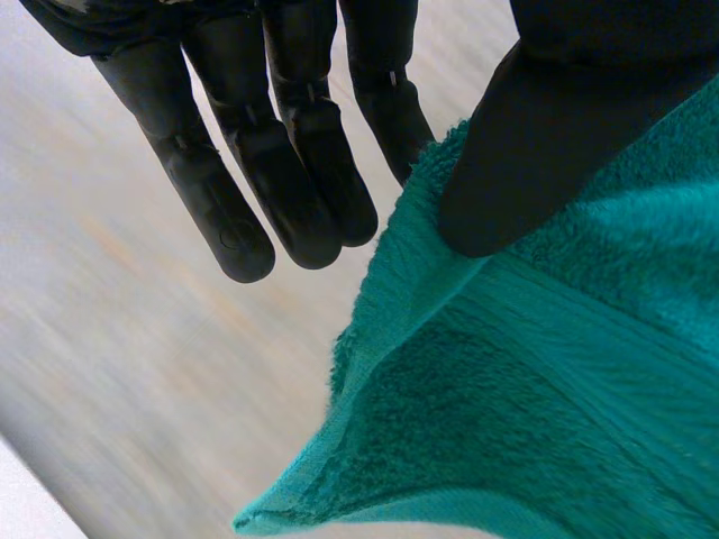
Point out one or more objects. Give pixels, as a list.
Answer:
- towel (539, 405)

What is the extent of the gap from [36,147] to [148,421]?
1.172ft

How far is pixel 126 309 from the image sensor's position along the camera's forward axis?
507 millimetres

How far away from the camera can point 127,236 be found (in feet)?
1.704

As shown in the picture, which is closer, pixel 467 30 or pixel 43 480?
pixel 43 480

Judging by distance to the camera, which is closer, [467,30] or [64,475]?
[64,475]

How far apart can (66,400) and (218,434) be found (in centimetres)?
17.4

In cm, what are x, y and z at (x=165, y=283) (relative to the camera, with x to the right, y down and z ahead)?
(-22.8, 1.2, 51.4)

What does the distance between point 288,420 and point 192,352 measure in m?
0.134

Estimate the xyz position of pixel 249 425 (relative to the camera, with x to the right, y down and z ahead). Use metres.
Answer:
(-0.125, 0.171, 0.495)

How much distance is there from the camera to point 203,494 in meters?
0.481

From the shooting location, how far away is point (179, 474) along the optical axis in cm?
48.3

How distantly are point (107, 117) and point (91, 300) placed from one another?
0.744ft

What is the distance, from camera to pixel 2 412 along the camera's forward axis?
1.587 ft

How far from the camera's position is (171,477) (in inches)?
19.00

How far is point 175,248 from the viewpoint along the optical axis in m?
0.520

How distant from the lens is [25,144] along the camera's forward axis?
0.530 meters
